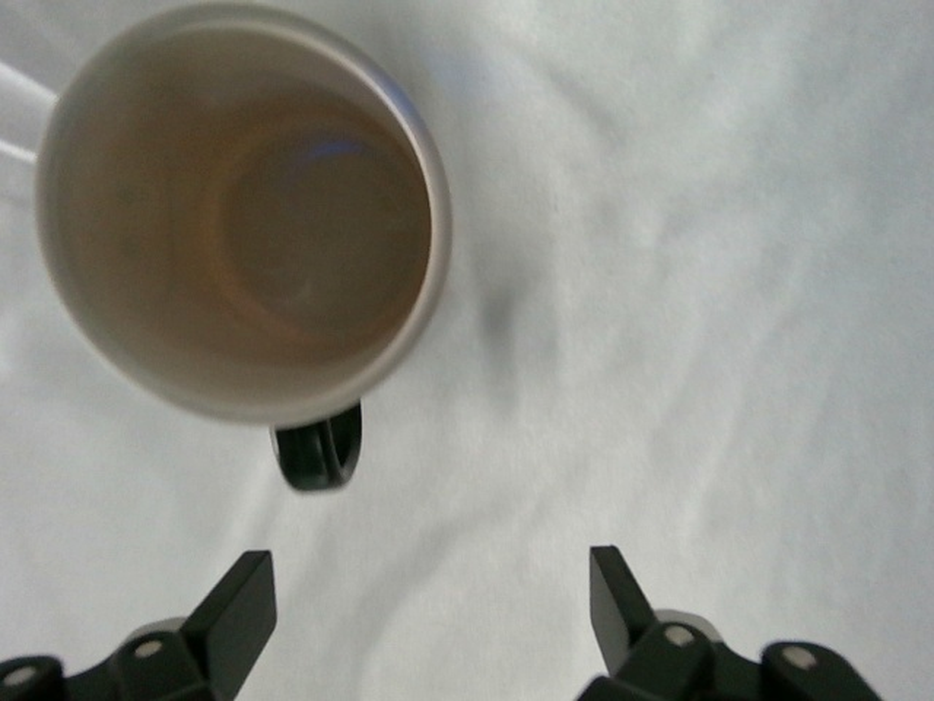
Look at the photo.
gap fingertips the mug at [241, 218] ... 5.4 inches
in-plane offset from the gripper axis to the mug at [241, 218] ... left: 2.8 inches; up: 4.1 inches
